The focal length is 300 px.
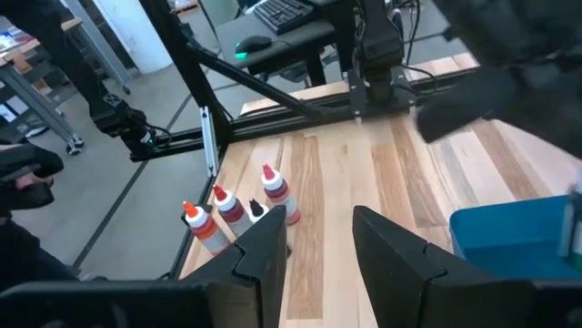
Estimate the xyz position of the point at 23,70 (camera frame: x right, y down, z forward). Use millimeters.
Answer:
(-2952, -1048, 3211)

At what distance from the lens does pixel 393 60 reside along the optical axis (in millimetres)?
549

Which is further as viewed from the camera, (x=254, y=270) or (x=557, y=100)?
(x=557, y=100)

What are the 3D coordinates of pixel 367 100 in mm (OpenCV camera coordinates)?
(160, -138, 621)

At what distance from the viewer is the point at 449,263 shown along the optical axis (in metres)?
0.06

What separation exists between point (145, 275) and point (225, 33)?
1.30 metres

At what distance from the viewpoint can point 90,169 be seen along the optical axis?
8.882ft

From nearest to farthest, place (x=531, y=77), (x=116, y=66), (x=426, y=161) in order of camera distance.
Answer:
(x=531, y=77), (x=426, y=161), (x=116, y=66)

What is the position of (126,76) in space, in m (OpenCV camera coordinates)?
(-2.281, -1.244, 4.051)

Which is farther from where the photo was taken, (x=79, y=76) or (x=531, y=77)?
(x=79, y=76)

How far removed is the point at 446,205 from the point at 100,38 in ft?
14.94

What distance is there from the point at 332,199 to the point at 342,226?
0.185 ft

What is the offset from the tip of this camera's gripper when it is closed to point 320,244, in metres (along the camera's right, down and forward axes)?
(0.032, 0.096, 0.323)

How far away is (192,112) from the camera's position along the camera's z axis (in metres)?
3.00

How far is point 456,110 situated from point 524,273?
0.26m

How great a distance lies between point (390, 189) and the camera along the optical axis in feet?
1.53

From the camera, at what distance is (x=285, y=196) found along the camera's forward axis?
0.44 m

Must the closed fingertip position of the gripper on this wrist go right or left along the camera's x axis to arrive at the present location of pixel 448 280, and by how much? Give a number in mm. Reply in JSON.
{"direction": "right", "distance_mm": 20}

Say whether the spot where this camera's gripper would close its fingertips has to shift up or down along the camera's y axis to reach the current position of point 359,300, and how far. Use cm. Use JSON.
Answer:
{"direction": "down", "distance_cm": 14.5}

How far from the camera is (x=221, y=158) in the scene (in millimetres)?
672

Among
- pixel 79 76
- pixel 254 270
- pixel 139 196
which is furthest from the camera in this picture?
pixel 139 196

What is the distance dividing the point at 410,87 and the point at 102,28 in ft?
14.77

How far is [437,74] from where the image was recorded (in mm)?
657

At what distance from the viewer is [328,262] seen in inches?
15.99

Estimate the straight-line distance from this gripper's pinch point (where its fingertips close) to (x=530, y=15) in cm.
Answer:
18.8

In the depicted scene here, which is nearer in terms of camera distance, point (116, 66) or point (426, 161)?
point (426, 161)

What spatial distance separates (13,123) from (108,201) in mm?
1784
